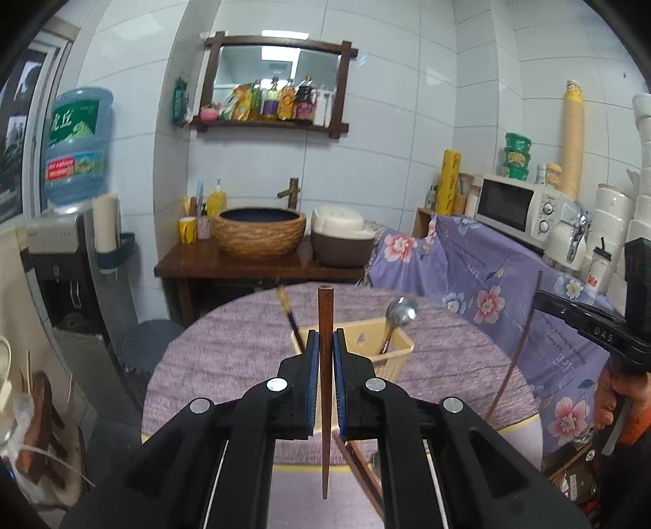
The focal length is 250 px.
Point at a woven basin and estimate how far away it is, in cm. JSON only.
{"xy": [261, 230], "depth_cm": 81.9}
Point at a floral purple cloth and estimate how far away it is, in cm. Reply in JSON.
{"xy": [480, 276], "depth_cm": 89.4}
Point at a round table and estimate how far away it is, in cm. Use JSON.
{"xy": [228, 358], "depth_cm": 43.1}
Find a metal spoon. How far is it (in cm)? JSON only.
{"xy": [401, 311], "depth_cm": 32.7}
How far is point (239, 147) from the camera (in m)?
1.05
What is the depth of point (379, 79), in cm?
102.7
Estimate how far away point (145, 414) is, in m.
0.27
